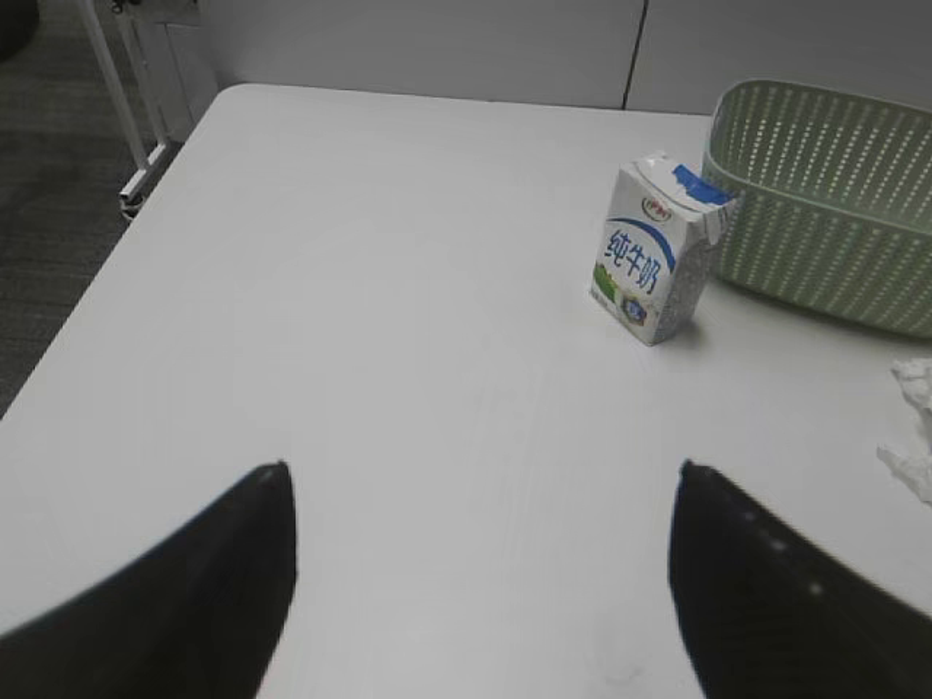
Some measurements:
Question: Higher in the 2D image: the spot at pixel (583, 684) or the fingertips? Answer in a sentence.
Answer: The fingertips are higher in the 2D image.

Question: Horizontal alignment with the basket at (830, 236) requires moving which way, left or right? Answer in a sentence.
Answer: Pretty sure it's right.

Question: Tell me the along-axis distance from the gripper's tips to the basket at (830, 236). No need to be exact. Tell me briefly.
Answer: 34cm ahead.

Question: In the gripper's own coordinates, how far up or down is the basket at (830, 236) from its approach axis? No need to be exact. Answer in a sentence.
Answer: Move 3cm down.

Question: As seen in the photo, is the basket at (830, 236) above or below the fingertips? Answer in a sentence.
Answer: The basket at (830, 236) appears above the fingertips in the photo.

